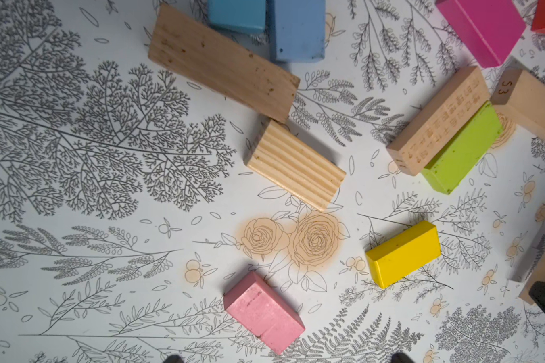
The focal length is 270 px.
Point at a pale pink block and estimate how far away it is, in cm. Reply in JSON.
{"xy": [262, 312], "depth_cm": 19.1}
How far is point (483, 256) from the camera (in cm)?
26.0
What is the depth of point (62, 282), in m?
0.163
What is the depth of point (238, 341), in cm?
21.1
